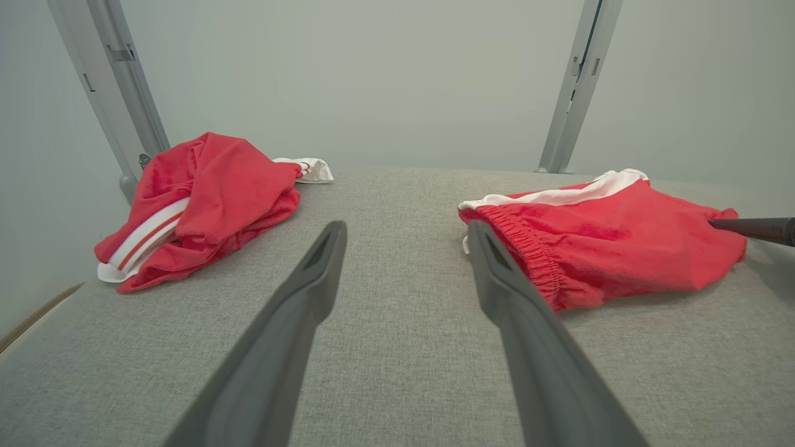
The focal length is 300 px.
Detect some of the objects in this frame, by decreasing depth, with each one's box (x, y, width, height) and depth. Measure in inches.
red cloth garment: [94, 133, 213, 160]; 10.2 in
red cloth garment: [458, 169, 288, 143]; 9.2 in

